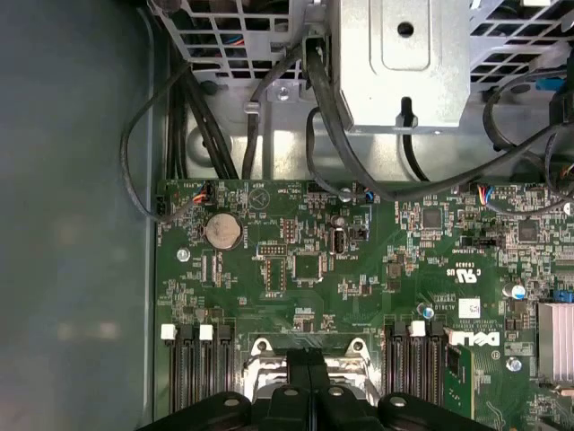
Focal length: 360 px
Estimate the distance from the camera to the metal drive cage at (x=404, y=63).
(A) 2.7 cm (B) 12.9 cm (C) 1.2 cm (D) 5.9 cm
B
What is the direct line distance between the spot at (x=169, y=149) and the metal drive cage at (x=404, y=63)?
(A) 7.2 cm (B) 14.8 cm (C) 30.2 cm
B
Camera distance of the spot at (x=276, y=305)?
(A) 20.7 cm (B) 12.7 cm
A
Could you estimate how far the spot at (x=276, y=145) is from the camera?
(A) 39.6 cm (B) 12.7 cm (C) 22.5 cm
C
Looking at this photo, what's the depth of the spot at (x=33, y=379)?
(A) 5.8 cm (B) 37.9 cm (C) 20.2 cm (D) 10.8 cm
D
How far is the spot at (x=102, y=224) from me, looking through this camera?
(A) 4.1 cm (B) 7.8 cm (C) 15.2 cm (D) 29.3 cm
C
